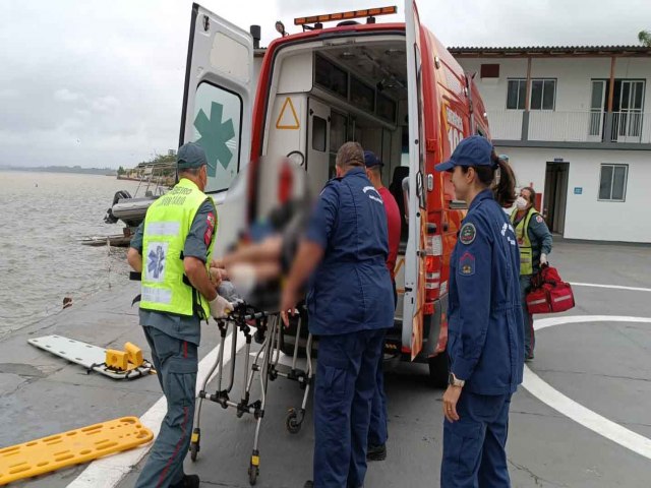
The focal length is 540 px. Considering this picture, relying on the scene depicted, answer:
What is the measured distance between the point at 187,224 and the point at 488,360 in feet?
5.32

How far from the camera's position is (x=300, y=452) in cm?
368

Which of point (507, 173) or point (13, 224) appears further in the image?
point (13, 224)

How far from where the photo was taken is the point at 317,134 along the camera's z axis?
5.51 m

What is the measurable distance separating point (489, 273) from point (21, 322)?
791cm

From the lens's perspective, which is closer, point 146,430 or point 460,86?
point 146,430

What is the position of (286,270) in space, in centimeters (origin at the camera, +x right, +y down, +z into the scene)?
(-5, 3, 69)

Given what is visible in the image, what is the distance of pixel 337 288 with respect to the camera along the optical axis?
110 inches

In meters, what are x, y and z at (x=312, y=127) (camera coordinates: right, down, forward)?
(-0.13, -1.15, 5.27)

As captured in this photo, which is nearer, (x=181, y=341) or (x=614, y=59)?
(x=181, y=341)

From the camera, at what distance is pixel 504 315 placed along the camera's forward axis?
2.42 metres

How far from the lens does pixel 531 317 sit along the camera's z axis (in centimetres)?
572

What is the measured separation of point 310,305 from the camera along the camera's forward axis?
2904 mm

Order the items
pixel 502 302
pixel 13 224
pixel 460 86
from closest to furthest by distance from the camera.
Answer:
1. pixel 502 302
2. pixel 460 86
3. pixel 13 224

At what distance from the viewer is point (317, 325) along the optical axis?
2.85 m

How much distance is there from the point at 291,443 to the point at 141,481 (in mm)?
1250

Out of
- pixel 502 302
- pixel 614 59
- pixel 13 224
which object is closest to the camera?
pixel 502 302

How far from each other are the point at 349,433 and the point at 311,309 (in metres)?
0.72

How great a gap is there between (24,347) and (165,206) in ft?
12.4

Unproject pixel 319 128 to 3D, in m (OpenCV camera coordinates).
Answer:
(-0.06, -1.19, 5.51)

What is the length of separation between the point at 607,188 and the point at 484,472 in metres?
20.3

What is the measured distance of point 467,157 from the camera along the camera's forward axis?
2.50m

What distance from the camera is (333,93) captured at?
5406 millimetres
